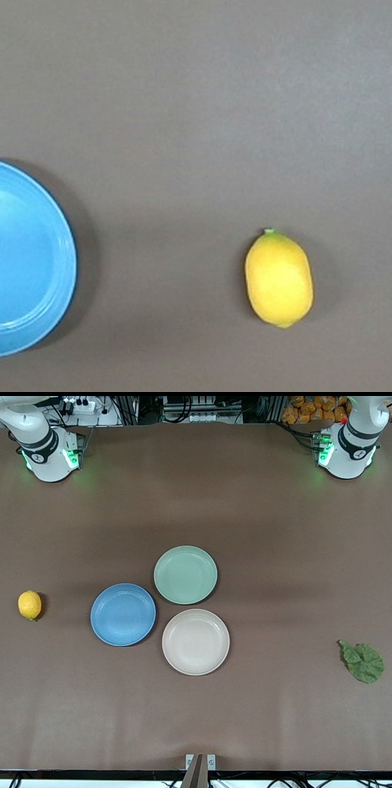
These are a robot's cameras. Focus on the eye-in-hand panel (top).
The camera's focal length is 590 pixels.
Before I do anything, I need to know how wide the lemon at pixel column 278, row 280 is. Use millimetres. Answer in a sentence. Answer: The breadth of the lemon at pixel column 278, row 280 is about 62 mm.
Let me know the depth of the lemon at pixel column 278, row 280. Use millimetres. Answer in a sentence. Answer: Seen from the camera, the lemon at pixel column 278, row 280 lies at a depth of 527 mm.
